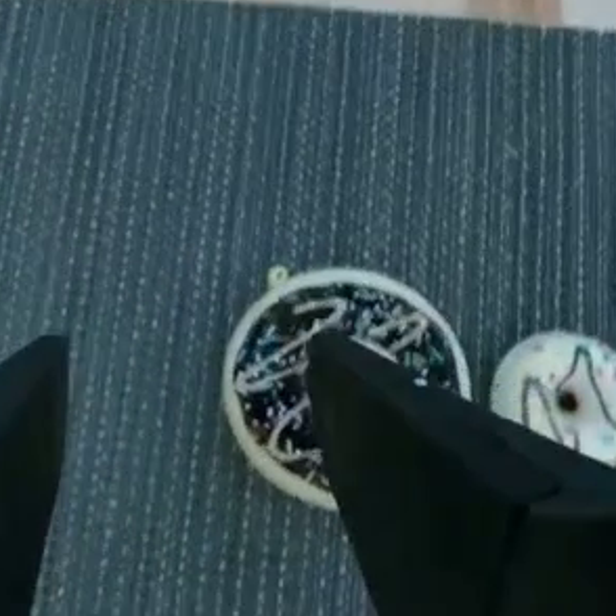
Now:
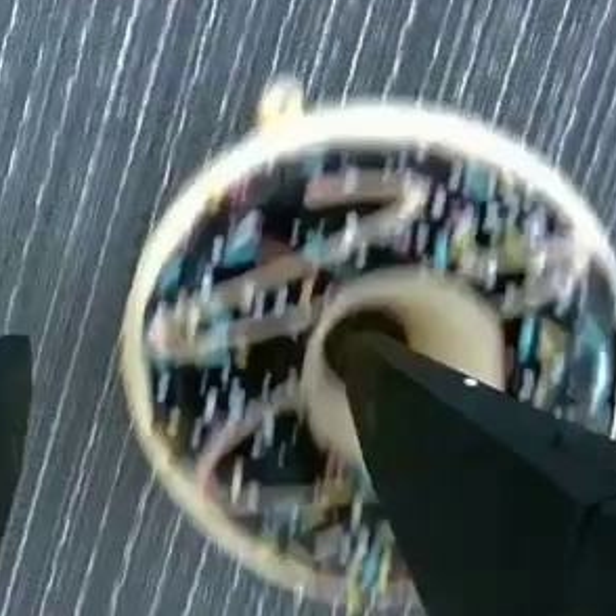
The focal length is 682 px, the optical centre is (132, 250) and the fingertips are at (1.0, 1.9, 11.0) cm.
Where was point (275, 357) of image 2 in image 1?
[294, 384]
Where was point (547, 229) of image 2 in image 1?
[403, 312]
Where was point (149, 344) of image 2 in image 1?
[238, 393]
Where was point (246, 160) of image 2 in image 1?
[266, 302]
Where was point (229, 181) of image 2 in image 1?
[260, 312]
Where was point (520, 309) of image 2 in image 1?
[399, 347]
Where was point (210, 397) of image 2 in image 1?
[269, 407]
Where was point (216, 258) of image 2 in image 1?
[260, 345]
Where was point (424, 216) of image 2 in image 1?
[347, 314]
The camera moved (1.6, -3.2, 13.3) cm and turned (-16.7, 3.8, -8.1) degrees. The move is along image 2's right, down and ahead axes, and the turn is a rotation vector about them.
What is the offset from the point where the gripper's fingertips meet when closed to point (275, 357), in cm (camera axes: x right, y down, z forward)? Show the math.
Match in image 1: (294, 384)
Lens distortion: small
Without the rotation = (294, 384) rotated by (16.7, -3.8, 8.1) degrees = (238, 201)
Shift in y = 201 - 357 = -156 px
Pixels from centre = 201 - 250 = -49 px
Depth = (focal length * move down - pixels from centre * move ahead) / shift = (682 * (-3.2) - (-49) * 13.3) / (-156) = (-2182.4 - (-651.7)) / (-156) = -1530.7 / (-156) = 9.8 cm
Right of the camera = (x - centre x) * depth / focal length = (275 - 132) * 9.8 / 682 = 2.1 cm
Down from the camera = (y - centre y) * depth / focal length = (357 - 250) * 9.8 / 682 = 1.5 cm
Offset = (right, down, depth) - fingertips = (2.1, 1.5, 9.8) - (1.0, 1.9, 11.0) = (1.1, -0.4, -1.2) cm
Is that point where the fingertips would close? yes
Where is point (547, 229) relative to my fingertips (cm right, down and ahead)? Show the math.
Match in image 1: (403, 312)
Lens distortion: small
Without the rotation = (403, 312) rotated by (16.7, -3.8, 8.1) degrees = (357, 147)
Shift in x = 357 - 547 = -190 px
Pixels from centre = 357 - 132 = 225 px
Depth = (focal length * move right - pixels from centre * move ahead) / shift = (682 * 1.6 - 225 * 13.3) / (-190) = (1091.2 - 2992.5) / (-190) = -1901.3 / (-190) = 10.0 cm
Right of the camera = (x - centre x) * depth / focal length = (547 - 132) * 10.0 / 682 = 6.1 cm
Down from the camera = (y - centre y) * depth / focal length = (229 - 250) * 10.0 / 682 = -0.3 cm
Offset = (right, down, depth) - fingertips = (6.1, -0.3, 10.0) - (1.0, 1.9, 11.0) = (5.1, -2.2, -1.0) cm
Is that point where the fingertips would close? no
